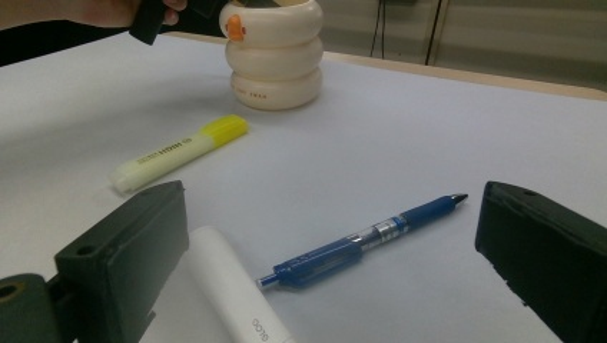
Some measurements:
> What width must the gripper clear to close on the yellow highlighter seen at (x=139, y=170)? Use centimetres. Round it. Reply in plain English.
The breadth of the yellow highlighter seen at (x=139, y=170) is about 2cm.
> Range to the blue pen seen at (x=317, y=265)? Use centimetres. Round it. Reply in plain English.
The depth of the blue pen seen at (x=317, y=265) is 17cm.
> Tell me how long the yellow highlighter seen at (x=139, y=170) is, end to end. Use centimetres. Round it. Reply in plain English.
The longest visible dimension of the yellow highlighter seen at (x=139, y=170) is 12cm.
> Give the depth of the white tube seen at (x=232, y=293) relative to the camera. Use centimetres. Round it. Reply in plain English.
The z-distance from the camera to the white tube seen at (x=232, y=293) is 15cm.
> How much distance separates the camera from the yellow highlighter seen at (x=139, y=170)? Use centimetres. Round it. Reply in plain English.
Seen from the camera, the yellow highlighter seen at (x=139, y=170) lies at a depth of 23cm.
